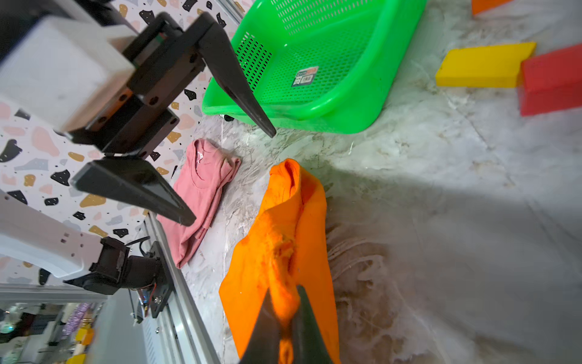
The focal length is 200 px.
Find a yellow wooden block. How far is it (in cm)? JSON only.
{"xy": [482, 66], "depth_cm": 17.7}
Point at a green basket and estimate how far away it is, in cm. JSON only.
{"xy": [344, 37], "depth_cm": 33.8}
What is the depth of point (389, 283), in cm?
17.7
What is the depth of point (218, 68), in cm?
13.8
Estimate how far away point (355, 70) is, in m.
0.16
